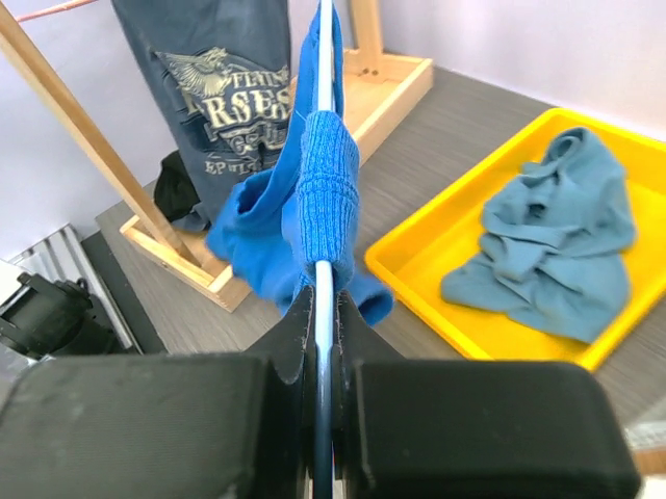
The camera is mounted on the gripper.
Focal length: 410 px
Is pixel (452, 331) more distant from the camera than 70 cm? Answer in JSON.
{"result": false}

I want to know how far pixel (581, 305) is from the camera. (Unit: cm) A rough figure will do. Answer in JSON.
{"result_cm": 41}

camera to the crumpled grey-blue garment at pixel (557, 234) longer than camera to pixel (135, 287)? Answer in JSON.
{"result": false}

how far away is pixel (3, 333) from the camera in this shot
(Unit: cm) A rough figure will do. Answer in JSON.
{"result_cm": 42}

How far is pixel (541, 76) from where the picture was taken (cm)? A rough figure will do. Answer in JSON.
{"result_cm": 67}

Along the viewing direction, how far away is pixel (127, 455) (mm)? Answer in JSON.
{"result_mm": 30}

